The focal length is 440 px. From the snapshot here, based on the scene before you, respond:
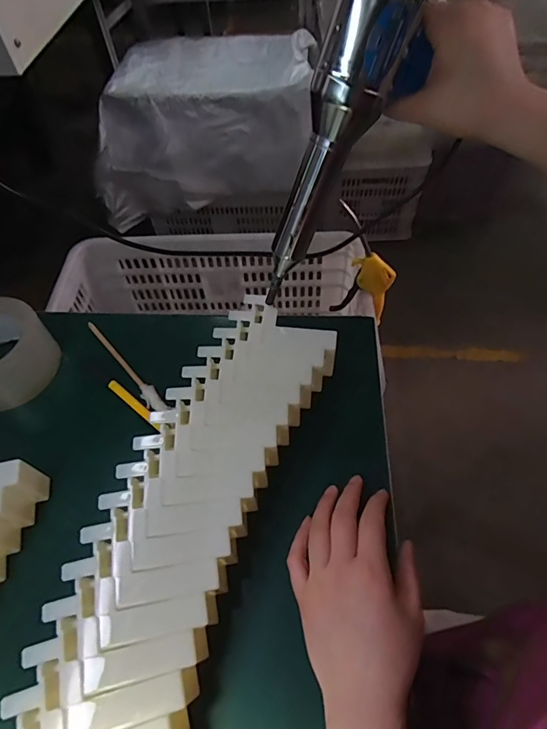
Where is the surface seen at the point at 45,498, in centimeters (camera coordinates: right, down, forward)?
(-21.1, 12.4, 40.3)

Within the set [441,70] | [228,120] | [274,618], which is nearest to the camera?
[441,70]

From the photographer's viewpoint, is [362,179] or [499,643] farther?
[362,179]

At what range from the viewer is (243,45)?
1.403m

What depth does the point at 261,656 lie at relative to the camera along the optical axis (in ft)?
1.097

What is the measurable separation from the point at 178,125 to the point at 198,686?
128.3 cm

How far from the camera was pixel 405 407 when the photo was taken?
4.342 feet

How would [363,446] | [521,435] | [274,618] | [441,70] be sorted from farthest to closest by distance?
[521,435] → [363,446] → [274,618] → [441,70]

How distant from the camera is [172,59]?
135.9 centimetres

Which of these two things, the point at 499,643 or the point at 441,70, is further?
the point at 499,643

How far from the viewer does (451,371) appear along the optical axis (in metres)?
1.368

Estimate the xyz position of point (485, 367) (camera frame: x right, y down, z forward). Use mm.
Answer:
(667, 9, 1372)

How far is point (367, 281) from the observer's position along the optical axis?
703 mm

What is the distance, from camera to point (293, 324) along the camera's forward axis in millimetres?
433

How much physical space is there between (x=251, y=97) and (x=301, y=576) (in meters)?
1.180

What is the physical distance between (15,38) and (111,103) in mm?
386

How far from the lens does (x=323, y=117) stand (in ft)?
1.063

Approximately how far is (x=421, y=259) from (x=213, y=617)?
4.109ft

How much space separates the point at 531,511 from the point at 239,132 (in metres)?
1.316

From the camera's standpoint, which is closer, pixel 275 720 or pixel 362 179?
pixel 275 720

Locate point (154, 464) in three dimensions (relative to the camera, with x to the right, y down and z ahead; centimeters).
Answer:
(-9.7, 8.2, 35.8)

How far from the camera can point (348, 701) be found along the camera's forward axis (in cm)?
27.9

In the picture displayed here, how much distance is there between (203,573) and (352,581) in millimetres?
106
